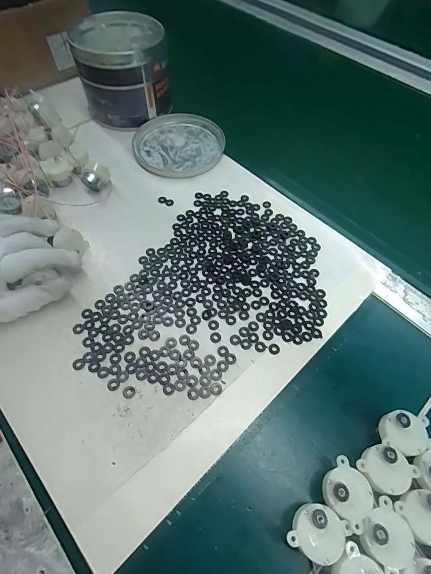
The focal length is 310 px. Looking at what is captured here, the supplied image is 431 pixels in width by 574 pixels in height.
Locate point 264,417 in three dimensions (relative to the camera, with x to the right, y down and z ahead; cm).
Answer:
(4.2, 11.3, 26.7)

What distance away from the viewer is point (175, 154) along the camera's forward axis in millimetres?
445

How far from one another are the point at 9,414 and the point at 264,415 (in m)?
0.217

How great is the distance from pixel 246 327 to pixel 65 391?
0.572 feet

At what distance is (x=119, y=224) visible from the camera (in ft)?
1.237

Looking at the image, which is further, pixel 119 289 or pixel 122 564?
pixel 119 289

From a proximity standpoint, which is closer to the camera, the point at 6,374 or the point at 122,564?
the point at 122,564

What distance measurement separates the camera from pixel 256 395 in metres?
0.276

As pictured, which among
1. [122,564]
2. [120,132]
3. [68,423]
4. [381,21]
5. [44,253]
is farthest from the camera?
[381,21]

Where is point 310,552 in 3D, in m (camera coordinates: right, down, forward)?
(0.062, 0.174, 0.202)

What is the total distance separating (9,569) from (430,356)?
0.392 meters

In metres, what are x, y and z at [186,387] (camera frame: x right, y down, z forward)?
(-0.026, 0.091, 0.277)

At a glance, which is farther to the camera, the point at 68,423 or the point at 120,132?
the point at 120,132

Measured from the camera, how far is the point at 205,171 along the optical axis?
427mm

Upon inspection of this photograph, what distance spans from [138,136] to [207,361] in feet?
1.172

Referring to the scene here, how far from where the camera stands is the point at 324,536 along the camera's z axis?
0.676 feet

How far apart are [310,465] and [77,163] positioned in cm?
42.2

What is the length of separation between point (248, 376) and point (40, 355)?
19.3 cm

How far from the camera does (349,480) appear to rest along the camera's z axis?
22.3cm

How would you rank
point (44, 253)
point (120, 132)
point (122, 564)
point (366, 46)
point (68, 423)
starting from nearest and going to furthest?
point (122, 564) → point (68, 423) → point (44, 253) → point (120, 132) → point (366, 46)

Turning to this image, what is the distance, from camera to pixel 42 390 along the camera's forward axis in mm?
271

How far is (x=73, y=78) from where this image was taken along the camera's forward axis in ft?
1.724

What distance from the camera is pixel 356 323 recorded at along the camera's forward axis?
31.4 cm
